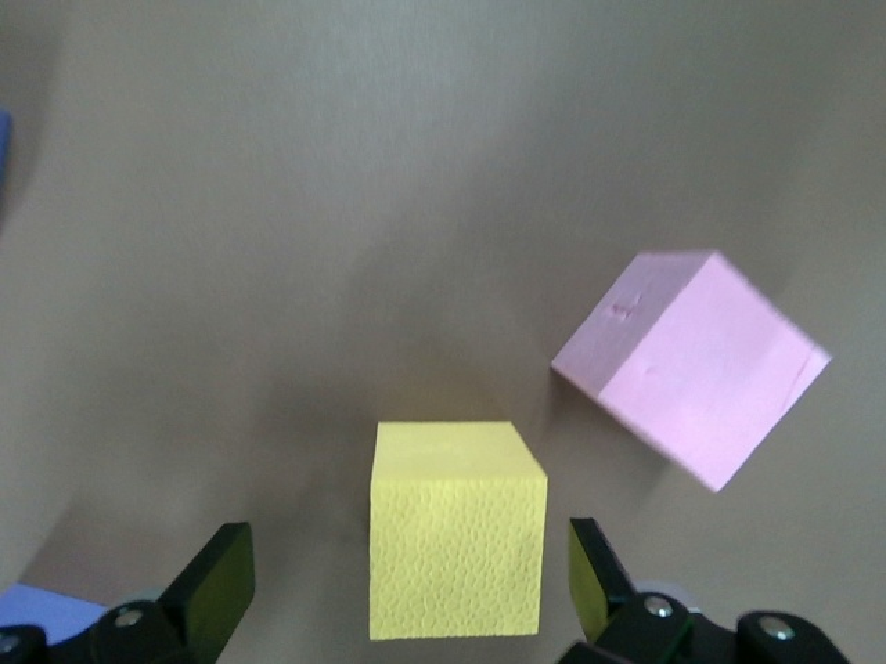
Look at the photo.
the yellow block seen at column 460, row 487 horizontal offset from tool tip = Right by 0.016 m
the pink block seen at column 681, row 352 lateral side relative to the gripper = Right
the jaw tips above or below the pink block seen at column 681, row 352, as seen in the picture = Below
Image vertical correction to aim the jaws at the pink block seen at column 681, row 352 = Up
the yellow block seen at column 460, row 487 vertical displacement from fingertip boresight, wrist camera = Up by 0.006 m
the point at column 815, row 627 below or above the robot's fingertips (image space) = Below
